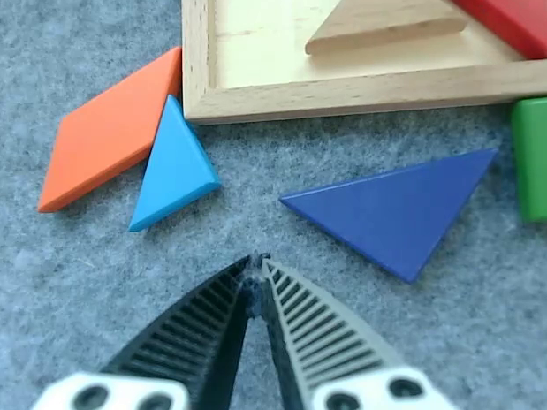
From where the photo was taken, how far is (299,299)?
10.1 centimetres

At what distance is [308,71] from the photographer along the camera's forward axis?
0.132 m

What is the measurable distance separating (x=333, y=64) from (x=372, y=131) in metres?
0.025

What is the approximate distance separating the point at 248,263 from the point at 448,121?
0.254 ft

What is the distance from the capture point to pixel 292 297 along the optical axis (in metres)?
0.102

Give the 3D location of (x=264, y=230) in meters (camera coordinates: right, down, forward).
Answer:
(-0.003, 0.009, 0.135)

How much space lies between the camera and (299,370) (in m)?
0.079

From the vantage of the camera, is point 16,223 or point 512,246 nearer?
point 512,246

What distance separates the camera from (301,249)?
132mm

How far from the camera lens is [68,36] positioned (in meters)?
0.151

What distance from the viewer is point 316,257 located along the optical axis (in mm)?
131

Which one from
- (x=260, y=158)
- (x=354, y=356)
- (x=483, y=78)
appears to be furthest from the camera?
(x=260, y=158)

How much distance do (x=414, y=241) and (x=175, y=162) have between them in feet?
0.261

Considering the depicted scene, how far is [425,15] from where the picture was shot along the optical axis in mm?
127

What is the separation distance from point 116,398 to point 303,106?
9.2cm

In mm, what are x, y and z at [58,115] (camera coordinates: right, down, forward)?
(-80, -33, 150)

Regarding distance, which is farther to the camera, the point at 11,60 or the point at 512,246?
the point at 11,60

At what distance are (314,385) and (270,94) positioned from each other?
0.087 m

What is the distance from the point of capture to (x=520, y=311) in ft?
0.392

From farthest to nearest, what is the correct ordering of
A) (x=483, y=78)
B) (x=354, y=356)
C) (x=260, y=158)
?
(x=260, y=158) → (x=483, y=78) → (x=354, y=356)

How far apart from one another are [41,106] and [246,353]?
4.65 inches

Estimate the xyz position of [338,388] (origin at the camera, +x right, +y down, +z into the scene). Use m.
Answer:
(0.012, 0.033, 0.071)

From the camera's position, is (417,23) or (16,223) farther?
(16,223)
